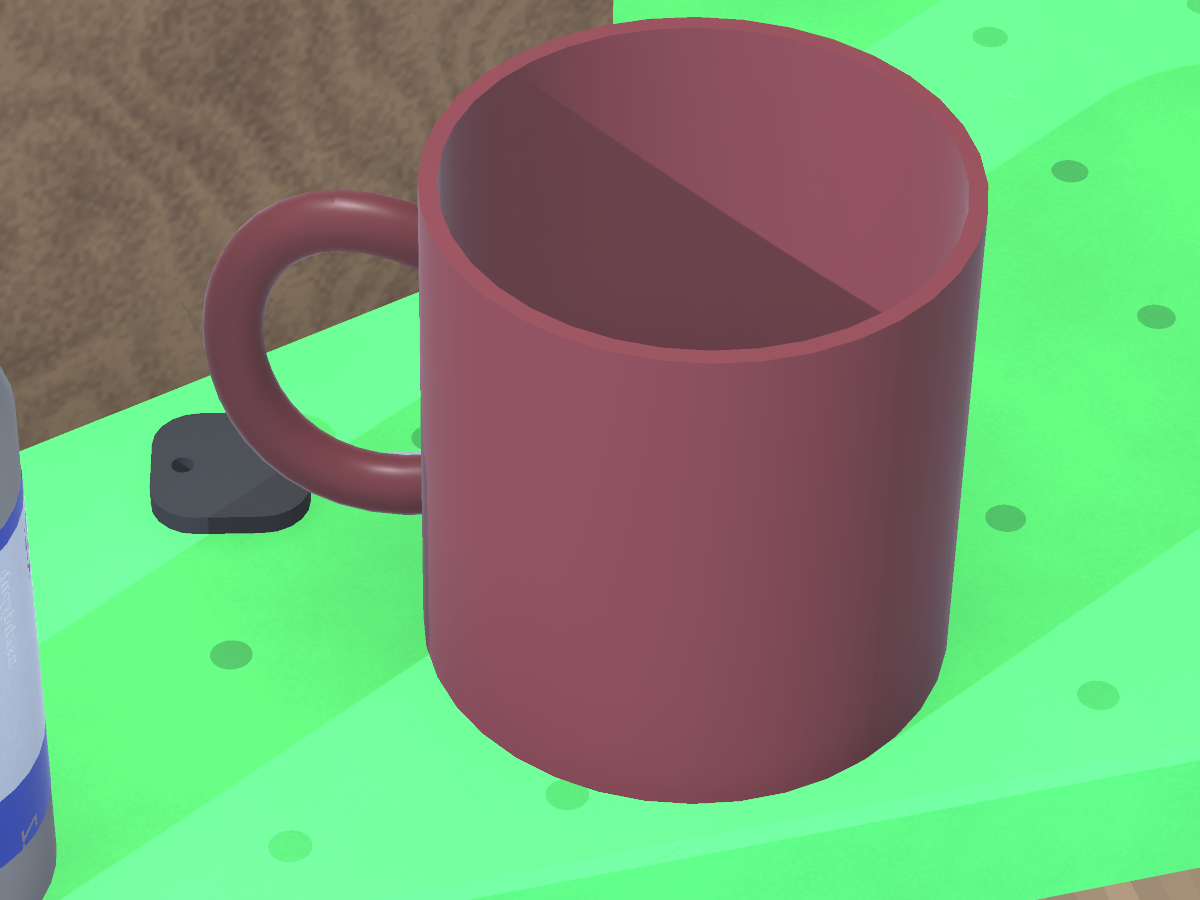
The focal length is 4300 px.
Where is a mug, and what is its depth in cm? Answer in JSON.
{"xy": [653, 483], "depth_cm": 64.4}
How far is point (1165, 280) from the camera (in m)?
0.792
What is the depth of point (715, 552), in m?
0.653
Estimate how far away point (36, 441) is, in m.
0.752
